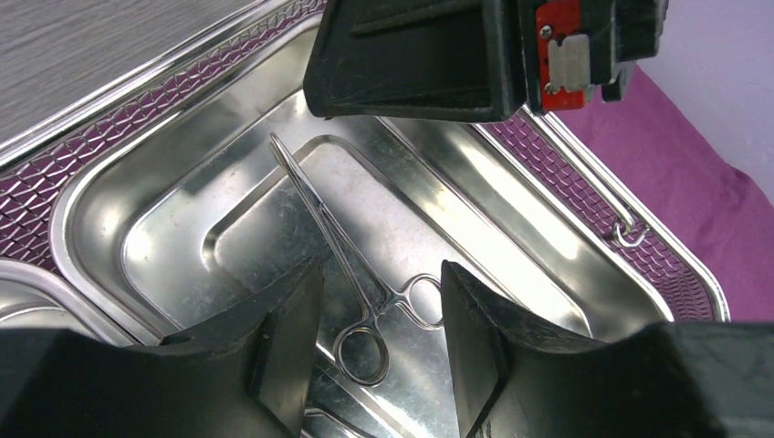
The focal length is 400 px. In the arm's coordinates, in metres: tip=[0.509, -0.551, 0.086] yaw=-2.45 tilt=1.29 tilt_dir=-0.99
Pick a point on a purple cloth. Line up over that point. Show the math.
Purple cloth: pixel (702, 196)
Where the gripper would land: (347, 293)
Gap right in the picture ≈ 0.294 m
Gap up in the picture ≈ 0.102 m
Picture right, in the arm's axes = (cos(yaw), sin(yaw)) = (cos(-2.45), sin(-2.45)) = (-0.770, -0.638)
Picture up, in the arm's axes = (-sin(yaw), cos(yaw)) = (0.638, -0.770)
Move = gap right · picture right + gap up · picture up = 0.294 · (-0.770, -0.638) + 0.102 · (0.638, -0.770) = (-0.161, -0.266) m
Target = tip + move = (0.509, -0.551) + (-0.161, -0.266) = (0.348, -0.817) m
Length of the move = √((-0.161)² + (-0.266)²) = 0.311 m
Lined up already (within 0.02 m)? 0.311 ≥ 0.02, so no
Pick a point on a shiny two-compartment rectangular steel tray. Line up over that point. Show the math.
Shiny two-compartment rectangular steel tray: pixel (181, 228)
Where the gripper would land: (347, 293)
Gap right in the picture ≈ -0.077 m
Gap up in the picture ≈ 0.022 m
Picture right, in the arm's axes = (cos(yaw), sin(yaw)) = (cos(-2.45), sin(-2.45)) = (-0.770, -0.638)
Picture up, in the arm's axes = (-sin(yaw), cos(yaw)) = (0.638, -0.770)
Move = gap right · picture right + gap up · picture up = -0.077 · (-0.770, -0.638) + 0.022 · (0.638, -0.770) = (0.073, 0.032) m
Target = tip + move = (0.509, -0.551) + (0.073, 0.032) = (0.582, -0.519) m
Length of the move = √(0.073² + 0.032²) = 0.080 m
Lined up already (within 0.02 m)? 0.080 ≥ 0.02, so no
